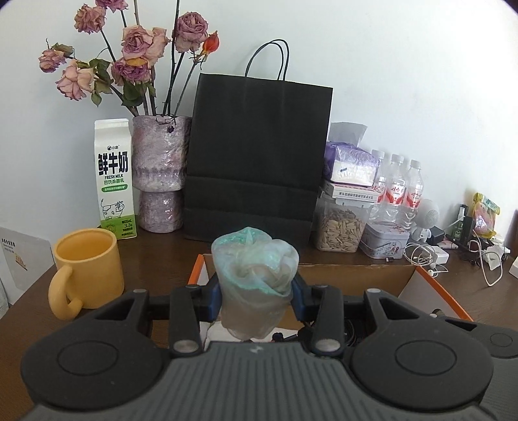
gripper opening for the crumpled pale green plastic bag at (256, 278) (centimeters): 4
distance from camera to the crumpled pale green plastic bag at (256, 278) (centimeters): 12
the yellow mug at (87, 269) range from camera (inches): 9
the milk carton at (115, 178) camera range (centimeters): 39
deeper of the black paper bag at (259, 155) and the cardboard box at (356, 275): black paper bag
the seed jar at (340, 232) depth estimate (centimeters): 48
